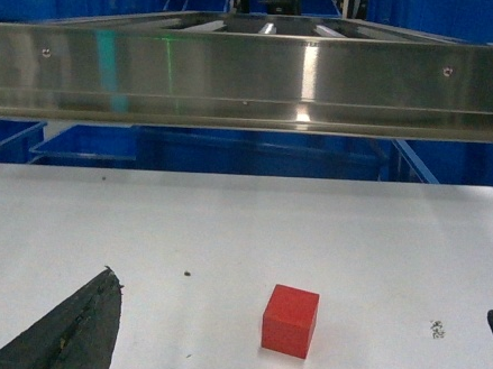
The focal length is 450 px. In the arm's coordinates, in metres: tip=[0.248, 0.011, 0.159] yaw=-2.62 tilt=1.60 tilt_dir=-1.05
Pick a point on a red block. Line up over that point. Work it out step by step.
Red block: at (289, 316)
Going straight down, the gripper lands: below the image
Offset right in the image: about 0.009 m
Offset up in the image: about 0.162 m
Image right, in the arm's axes = (cos(yaw), sin(yaw)) = (cos(-2.62), sin(-2.62)) = (-0.867, -0.498)
Image up, in the arm's axes = (-sin(yaw), cos(yaw)) = (0.498, -0.867)
Move = offset right * image right + offset up * image up = 0.009 * (-0.867, -0.498) + 0.162 * (0.498, -0.867) = (0.073, -0.145) m
Goal = tip + move = (0.248, 0.011) + (0.073, -0.145) = (0.321, -0.134) m
Distance to move = sqrt(0.073^2 + (-0.145)^2) = 0.162 m
Lined up before the move (within 0.02 m)? 0.162 >= 0.02, so no
